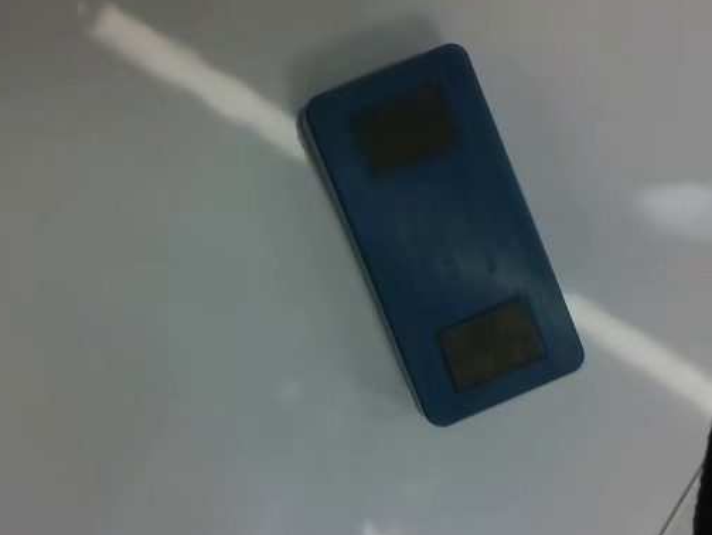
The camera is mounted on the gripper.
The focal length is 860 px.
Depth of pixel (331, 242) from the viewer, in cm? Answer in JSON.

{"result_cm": 27.5}

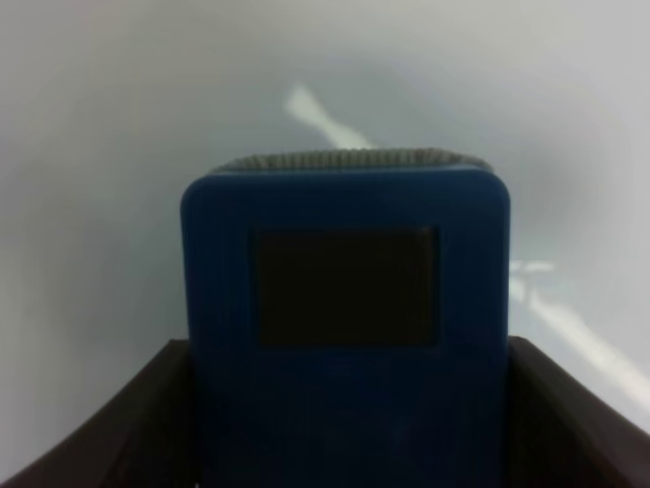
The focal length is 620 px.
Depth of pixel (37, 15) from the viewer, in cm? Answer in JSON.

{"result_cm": 15.8}

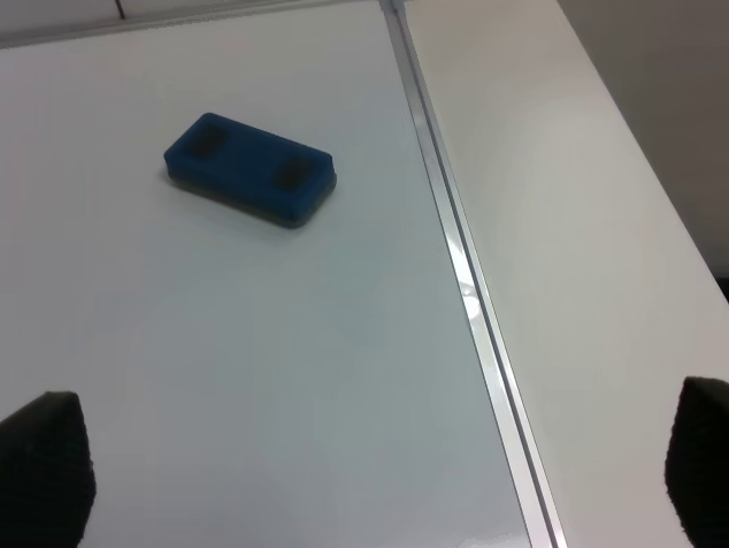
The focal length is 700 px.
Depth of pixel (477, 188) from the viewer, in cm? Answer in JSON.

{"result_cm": 49.9}

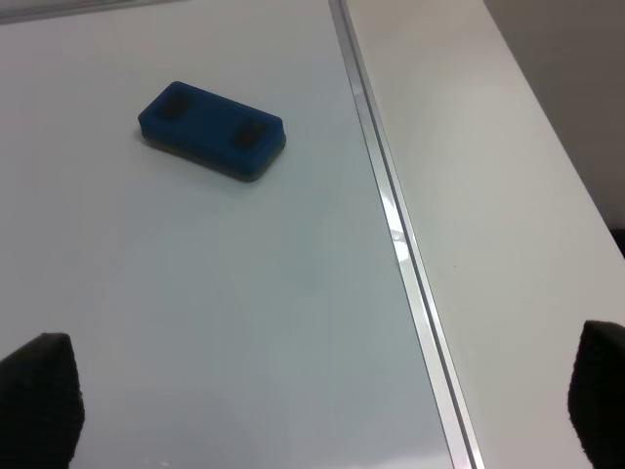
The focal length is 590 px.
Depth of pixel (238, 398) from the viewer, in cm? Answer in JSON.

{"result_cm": 36.1}

